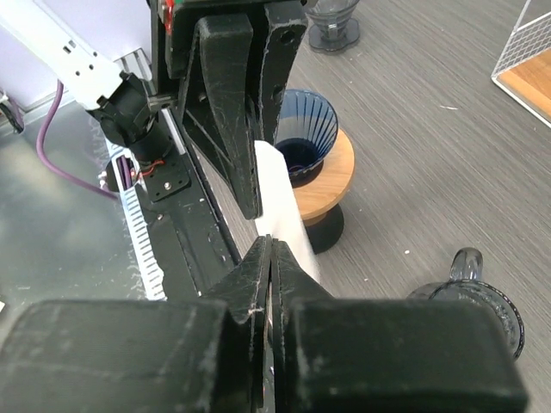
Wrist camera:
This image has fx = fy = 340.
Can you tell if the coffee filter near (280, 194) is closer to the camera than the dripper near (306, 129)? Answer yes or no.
Yes
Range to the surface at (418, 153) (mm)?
473 mm
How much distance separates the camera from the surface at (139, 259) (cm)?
48.8 cm
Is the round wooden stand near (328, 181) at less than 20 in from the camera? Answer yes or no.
Yes
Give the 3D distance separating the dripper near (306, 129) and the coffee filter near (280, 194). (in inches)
6.3 in
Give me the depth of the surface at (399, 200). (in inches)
17.6 in
